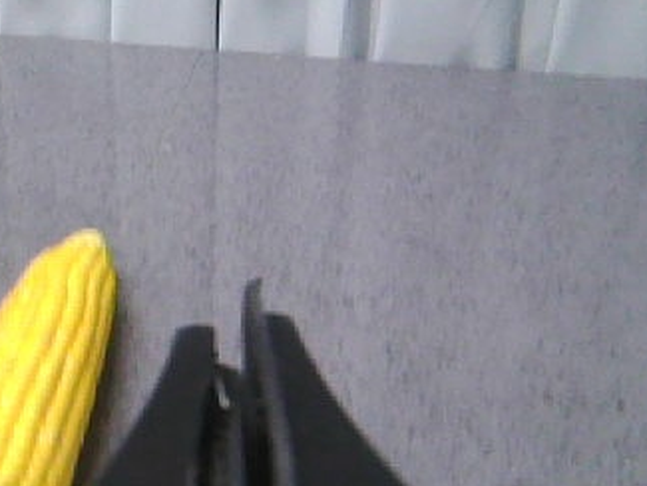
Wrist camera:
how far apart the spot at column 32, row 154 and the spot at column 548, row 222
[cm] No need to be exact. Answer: 31
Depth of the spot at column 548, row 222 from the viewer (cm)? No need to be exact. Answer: 57
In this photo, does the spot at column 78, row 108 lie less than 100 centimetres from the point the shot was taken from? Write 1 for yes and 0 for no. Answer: 1
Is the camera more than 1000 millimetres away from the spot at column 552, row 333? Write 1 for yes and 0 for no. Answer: 0
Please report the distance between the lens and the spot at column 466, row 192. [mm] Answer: 598
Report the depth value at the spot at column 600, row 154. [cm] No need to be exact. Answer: 66
